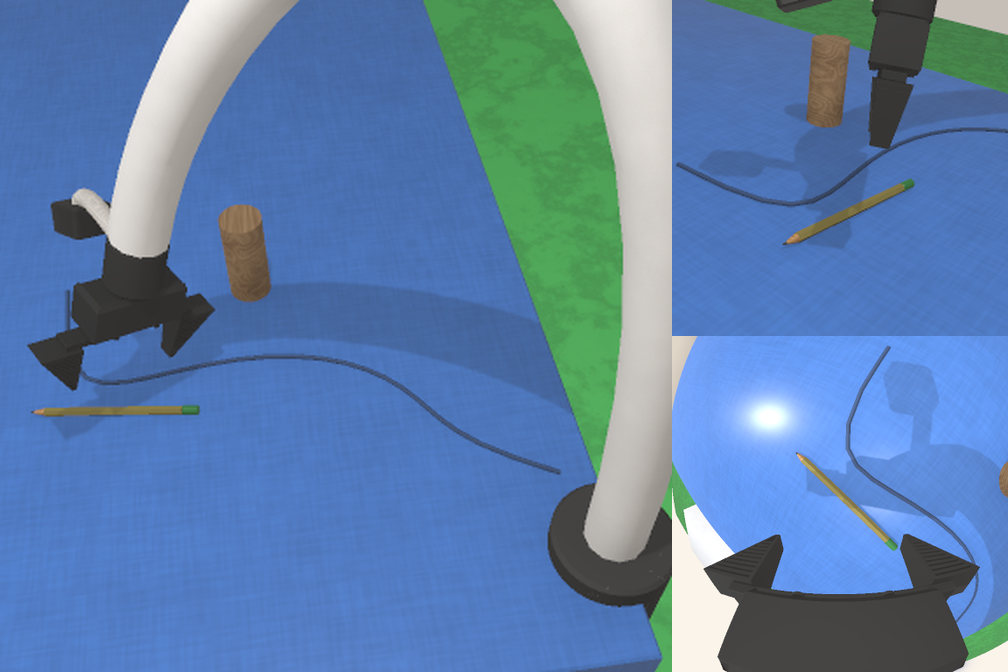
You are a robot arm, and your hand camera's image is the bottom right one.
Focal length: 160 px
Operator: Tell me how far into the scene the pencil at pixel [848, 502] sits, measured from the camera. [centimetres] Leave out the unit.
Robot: 14.8
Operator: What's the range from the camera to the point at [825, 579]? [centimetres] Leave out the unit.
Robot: 20.7
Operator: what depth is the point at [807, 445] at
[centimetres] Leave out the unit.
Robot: 14.9
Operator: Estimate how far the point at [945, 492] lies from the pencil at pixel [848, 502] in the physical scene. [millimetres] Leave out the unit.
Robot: 92
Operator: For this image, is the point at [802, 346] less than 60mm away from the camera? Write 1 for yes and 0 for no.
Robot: 0
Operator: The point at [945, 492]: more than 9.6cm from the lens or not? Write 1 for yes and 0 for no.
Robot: 1
